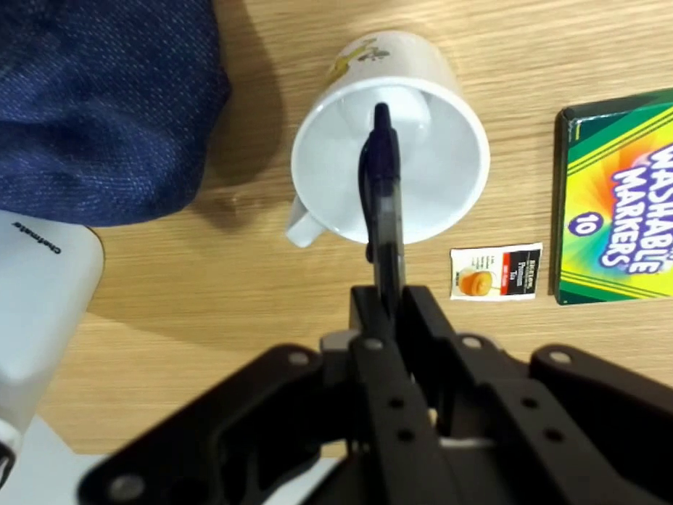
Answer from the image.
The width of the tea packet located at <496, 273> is 6.3 centimeters.
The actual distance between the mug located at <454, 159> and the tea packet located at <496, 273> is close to 17.4 centimeters.
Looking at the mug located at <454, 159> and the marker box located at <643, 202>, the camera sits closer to the mug.
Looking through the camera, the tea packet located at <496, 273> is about 40.8 centimeters away.
